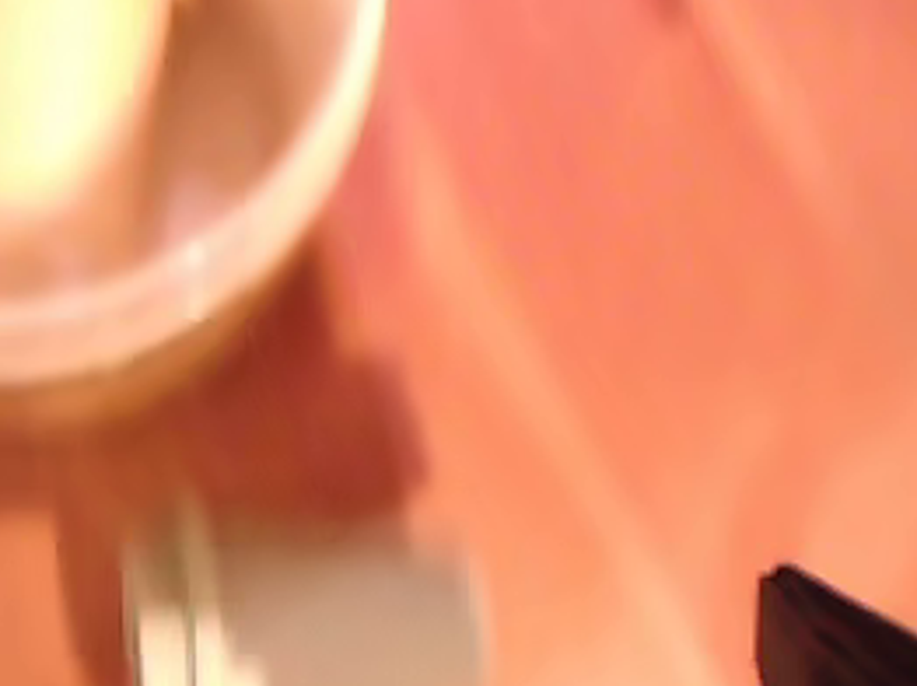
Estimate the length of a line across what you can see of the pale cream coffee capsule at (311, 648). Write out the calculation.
True span ≈ 4.5 cm
Edge pixels: (134, 670), (485, 627)
Apparent span = √((485 - 134)² + (670 - 627)²) = 354 px
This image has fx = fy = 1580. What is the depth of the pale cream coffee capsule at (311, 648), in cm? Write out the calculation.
Depth = focal length × true span / apparent span = 1580 × 4.5 / 354 = 20.1 cm
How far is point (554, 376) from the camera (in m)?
0.226
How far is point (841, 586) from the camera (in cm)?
22.0
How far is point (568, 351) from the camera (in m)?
0.227
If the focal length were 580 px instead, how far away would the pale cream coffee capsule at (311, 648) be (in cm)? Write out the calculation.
Depth = focal length × true span / apparent span = 580 × 4.5 / 354 = 7.4 cm
